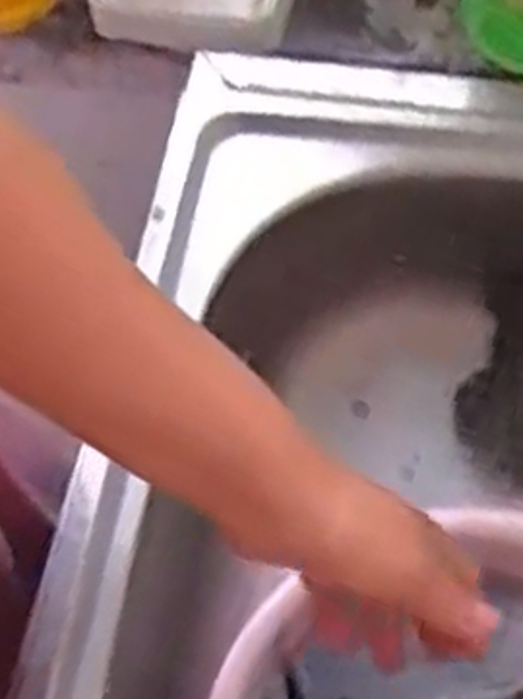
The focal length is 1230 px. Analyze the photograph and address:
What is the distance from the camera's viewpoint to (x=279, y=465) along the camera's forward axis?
0.47 m

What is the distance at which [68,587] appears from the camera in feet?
2.04

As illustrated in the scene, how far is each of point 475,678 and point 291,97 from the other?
0.34 m

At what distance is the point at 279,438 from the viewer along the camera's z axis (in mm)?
475

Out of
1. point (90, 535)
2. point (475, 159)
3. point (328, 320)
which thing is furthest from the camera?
point (328, 320)

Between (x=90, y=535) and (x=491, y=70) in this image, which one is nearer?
(x=90, y=535)

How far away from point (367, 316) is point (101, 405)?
0.33 meters

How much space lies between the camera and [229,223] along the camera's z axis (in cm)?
70.3

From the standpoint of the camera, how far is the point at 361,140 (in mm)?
710

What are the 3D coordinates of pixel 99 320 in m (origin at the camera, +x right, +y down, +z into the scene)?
(-0.060, -0.011, 0.461)

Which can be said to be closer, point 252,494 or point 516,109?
point 252,494

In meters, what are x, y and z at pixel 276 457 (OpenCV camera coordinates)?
(0.006, 0.041, 0.475)

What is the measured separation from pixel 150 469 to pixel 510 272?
33.5cm

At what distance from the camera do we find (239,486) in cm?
47.8

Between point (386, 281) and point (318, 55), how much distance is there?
14.8cm

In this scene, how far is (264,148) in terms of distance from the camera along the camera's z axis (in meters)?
0.70

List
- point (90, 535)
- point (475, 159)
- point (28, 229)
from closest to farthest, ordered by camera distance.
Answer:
point (28, 229) → point (90, 535) → point (475, 159)

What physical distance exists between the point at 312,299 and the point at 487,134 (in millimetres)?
154

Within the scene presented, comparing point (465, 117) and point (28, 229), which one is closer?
point (28, 229)

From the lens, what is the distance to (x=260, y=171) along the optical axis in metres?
0.70

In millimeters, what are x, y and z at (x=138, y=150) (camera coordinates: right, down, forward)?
(-83, -135, 827)

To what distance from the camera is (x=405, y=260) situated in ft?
2.48

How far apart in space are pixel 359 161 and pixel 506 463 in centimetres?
21.1
